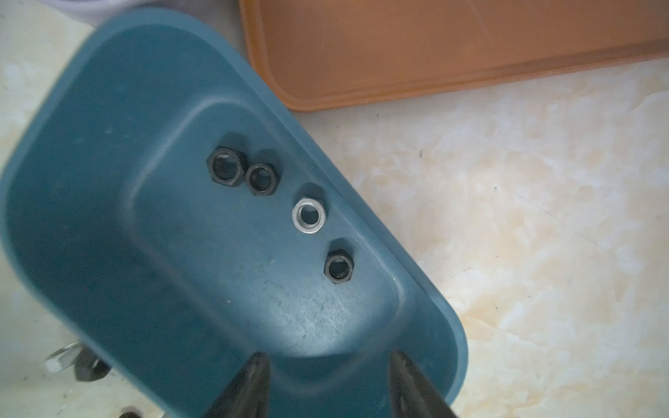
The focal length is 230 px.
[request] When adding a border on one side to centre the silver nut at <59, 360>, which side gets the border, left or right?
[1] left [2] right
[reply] [1]
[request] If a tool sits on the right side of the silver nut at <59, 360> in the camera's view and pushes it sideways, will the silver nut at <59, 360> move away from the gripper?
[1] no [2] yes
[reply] [2]
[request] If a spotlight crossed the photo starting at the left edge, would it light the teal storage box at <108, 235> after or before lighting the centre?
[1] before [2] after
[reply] [1]
